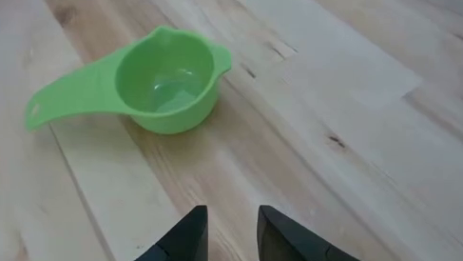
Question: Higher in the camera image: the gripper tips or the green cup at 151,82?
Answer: The green cup at 151,82 is higher in the camera image.

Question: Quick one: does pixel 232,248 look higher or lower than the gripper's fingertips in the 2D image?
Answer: Pixel 232,248 is lower in the 2D image.

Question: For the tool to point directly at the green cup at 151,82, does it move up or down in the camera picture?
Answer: In my own camera frame, to point at the green cup at 151,82 I have to go up.

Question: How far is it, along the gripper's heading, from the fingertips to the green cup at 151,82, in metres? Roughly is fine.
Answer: Projected onto the approach axis, the distance from the fingertips to the green cup at 151,82 comes to 0.12 m.

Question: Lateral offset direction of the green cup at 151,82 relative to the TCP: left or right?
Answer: In the photo, the green cup at 151,82 is found to the left of the gripper.

